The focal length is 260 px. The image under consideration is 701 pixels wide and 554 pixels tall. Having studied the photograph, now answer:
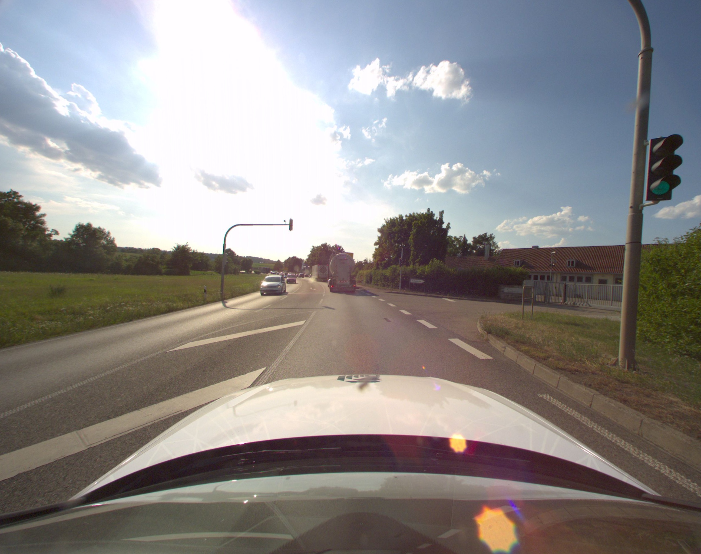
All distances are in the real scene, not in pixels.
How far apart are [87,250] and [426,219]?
5896 centimetres

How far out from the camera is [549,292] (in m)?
23.9

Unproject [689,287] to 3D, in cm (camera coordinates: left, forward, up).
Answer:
(-578, 454, -21)

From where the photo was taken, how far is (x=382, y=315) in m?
10.5

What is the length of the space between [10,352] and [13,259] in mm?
52574

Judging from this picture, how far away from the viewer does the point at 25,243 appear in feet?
142

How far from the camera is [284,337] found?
666 cm

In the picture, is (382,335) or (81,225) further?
(81,225)

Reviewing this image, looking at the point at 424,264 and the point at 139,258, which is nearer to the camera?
the point at 424,264

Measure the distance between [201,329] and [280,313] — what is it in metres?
3.43

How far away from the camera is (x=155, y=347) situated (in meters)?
5.97

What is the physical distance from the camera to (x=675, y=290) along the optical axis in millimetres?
5376

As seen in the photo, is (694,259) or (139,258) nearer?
(694,259)

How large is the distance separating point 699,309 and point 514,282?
22.4m

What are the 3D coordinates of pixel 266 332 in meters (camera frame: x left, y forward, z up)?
(2.51, 7.39, -1.59)

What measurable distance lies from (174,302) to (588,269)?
54096 mm

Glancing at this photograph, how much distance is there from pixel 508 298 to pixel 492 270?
2838mm

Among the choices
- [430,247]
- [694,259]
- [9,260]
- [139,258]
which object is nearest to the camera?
[694,259]

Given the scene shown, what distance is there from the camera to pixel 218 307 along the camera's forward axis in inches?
545

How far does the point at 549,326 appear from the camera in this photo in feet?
24.4

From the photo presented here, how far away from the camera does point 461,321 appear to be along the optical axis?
9024 millimetres

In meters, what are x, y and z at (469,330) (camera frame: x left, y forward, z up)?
(-3.15, 7.23, -1.49)

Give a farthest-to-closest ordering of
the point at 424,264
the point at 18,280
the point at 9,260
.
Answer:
the point at 9,260 > the point at 424,264 > the point at 18,280
